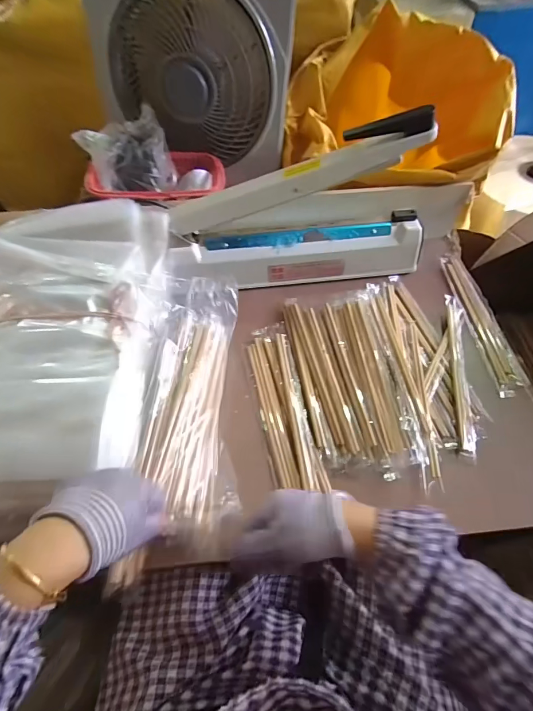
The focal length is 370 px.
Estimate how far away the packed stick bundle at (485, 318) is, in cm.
58.9
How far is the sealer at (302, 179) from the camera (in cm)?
55.2
